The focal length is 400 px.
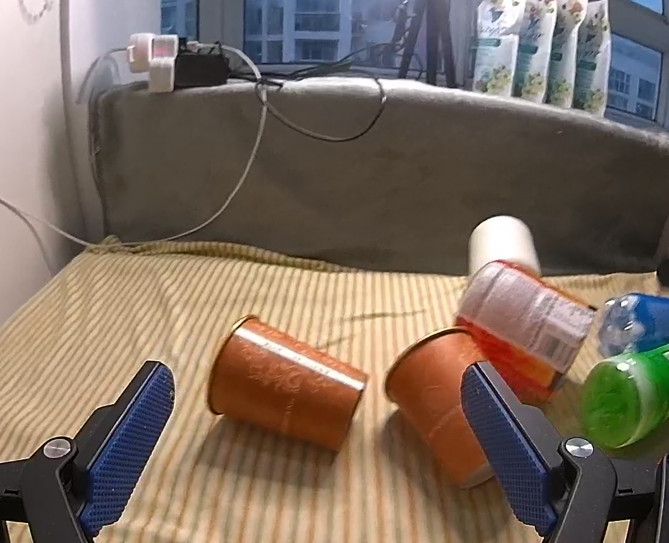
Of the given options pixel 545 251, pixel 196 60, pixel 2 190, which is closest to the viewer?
pixel 2 190

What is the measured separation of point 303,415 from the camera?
0.215 metres

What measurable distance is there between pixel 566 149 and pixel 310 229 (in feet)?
1.108

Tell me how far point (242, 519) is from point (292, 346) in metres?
0.109

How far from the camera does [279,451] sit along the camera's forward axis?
233 mm

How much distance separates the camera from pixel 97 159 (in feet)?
1.429

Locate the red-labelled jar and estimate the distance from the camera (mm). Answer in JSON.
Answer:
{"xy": [523, 327], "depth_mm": 252}

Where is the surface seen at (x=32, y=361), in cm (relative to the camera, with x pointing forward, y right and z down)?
(26.9, -26.1, 8.1)

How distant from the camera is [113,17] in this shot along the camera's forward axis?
462 millimetres

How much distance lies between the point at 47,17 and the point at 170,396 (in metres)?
0.519

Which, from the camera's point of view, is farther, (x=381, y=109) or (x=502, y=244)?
(x=381, y=109)

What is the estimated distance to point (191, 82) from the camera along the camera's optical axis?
0.411 meters

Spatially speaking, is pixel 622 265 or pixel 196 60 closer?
pixel 196 60

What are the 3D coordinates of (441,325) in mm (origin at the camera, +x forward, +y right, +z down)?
(355, 98, 49)

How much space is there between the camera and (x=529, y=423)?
8.0 cm

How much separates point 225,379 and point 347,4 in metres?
1.171

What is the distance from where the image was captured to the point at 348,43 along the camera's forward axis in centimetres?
107.0

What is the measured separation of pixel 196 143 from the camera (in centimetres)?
43.1
